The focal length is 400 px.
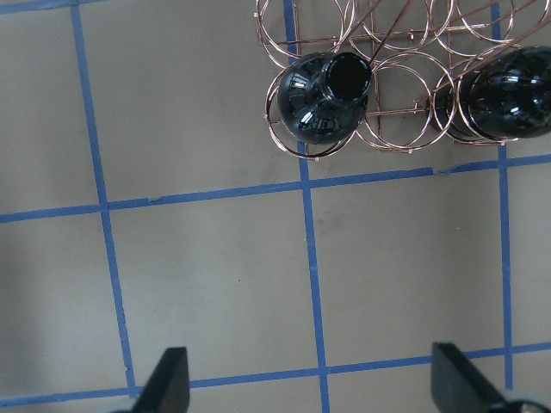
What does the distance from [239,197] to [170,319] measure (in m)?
0.18

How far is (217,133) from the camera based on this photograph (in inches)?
18.34

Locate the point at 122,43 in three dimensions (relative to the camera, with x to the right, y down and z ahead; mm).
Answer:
(-180, -183, 452)

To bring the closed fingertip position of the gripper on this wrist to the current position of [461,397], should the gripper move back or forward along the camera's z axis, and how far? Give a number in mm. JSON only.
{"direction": "back", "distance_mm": 38}

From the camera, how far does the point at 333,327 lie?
0.50m

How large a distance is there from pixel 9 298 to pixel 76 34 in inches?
13.00

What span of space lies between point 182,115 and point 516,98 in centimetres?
33.6

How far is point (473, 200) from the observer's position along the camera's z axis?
477 mm

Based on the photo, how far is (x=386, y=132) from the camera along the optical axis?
1.530 ft

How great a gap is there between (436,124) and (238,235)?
0.850 feet

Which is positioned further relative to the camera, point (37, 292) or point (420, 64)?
point (37, 292)

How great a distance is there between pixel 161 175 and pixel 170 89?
10.1 cm

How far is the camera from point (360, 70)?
21.7 cm

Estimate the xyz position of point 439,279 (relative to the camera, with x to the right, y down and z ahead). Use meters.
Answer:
(0.195, 0.093, 0.489)

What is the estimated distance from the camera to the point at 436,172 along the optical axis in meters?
0.47

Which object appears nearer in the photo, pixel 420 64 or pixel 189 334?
pixel 420 64

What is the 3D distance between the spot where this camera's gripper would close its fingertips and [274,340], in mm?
357

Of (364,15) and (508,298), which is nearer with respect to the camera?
(364,15)

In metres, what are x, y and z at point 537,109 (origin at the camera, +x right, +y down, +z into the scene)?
(0.191, -0.070, 0.295)

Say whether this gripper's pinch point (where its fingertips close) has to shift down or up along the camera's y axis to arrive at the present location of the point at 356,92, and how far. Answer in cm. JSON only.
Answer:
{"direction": "up", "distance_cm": 12.1}

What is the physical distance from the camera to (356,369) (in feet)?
1.65

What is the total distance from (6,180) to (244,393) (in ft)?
1.29

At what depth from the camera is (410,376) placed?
0.51 m

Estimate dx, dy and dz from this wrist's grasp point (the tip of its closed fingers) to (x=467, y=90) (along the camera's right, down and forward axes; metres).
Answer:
(0.155, -0.161, 0.193)

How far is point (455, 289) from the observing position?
491 mm
